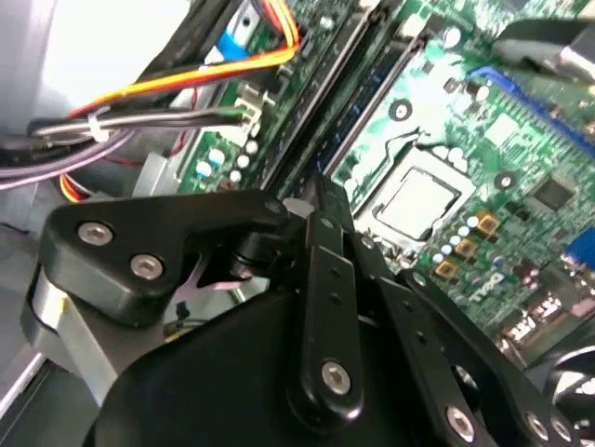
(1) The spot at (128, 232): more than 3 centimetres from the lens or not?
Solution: Yes.
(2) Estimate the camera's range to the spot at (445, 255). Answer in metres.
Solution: Approximately 0.224 metres.
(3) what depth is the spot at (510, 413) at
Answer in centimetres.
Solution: Approximately 8.2 centimetres.
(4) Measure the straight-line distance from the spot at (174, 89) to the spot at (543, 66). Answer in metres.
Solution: Approximately 0.132 metres.
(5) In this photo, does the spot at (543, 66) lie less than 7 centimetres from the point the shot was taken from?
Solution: No.
